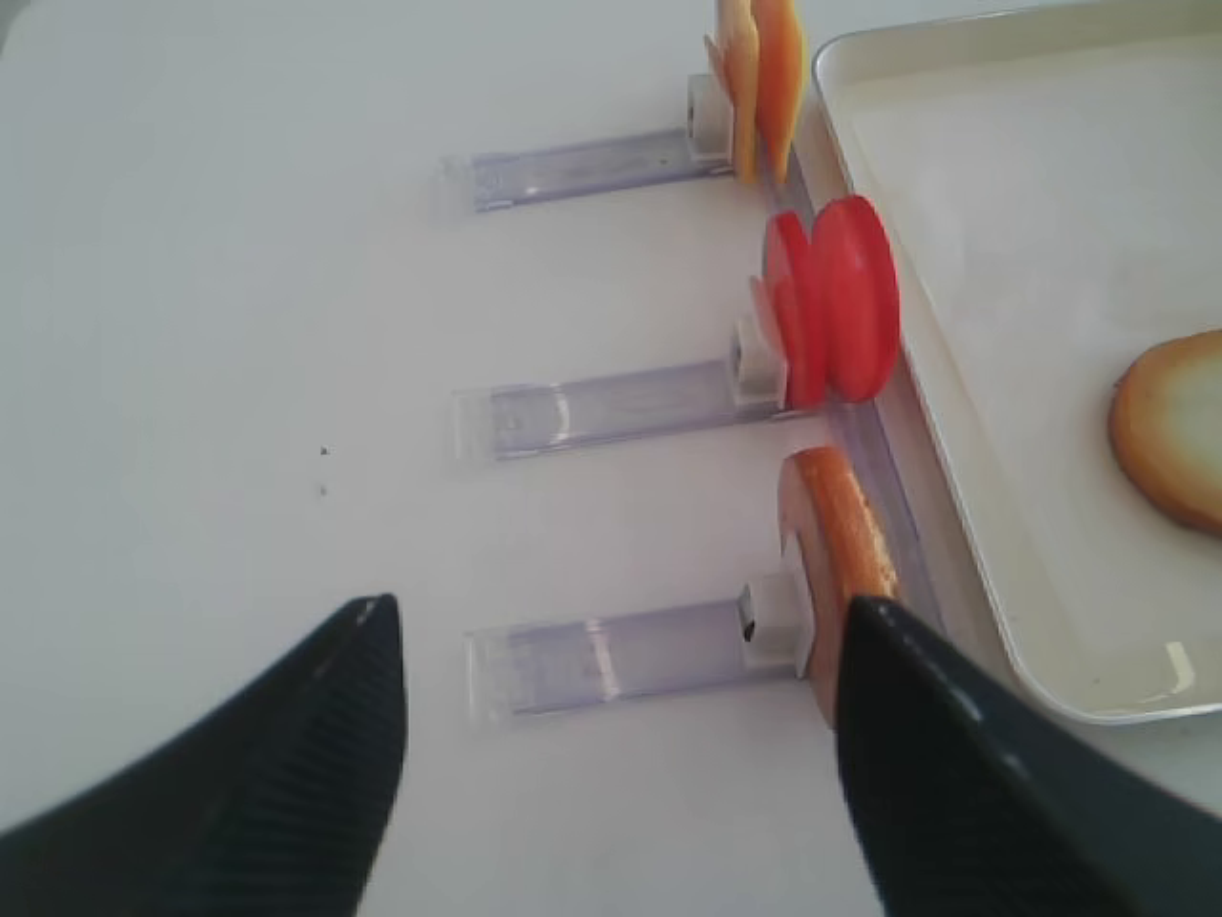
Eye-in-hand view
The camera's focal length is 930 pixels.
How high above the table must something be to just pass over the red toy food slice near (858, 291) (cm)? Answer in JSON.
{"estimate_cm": 8.5}
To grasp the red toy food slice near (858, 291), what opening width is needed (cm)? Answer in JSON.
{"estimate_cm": 3.0}
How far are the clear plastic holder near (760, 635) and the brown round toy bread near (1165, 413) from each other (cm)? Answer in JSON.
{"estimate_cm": 20.0}
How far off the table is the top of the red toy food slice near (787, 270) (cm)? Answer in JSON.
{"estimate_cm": 7.7}
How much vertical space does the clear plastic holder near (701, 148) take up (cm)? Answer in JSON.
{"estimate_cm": 4.1}
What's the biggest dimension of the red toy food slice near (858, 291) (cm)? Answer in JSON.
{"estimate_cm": 8.0}
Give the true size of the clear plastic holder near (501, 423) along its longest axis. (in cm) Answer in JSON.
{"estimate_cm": 13.0}
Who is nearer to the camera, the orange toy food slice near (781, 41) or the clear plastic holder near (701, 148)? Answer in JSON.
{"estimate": "orange toy food slice"}
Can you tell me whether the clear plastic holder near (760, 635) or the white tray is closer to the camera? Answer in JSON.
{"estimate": "clear plastic holder"}
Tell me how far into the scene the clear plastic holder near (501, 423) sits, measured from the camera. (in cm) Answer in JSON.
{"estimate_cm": 42.7}
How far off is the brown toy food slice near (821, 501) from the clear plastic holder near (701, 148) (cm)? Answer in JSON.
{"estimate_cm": 26.3}
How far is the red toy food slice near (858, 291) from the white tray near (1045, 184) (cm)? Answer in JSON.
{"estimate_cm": 18.4}
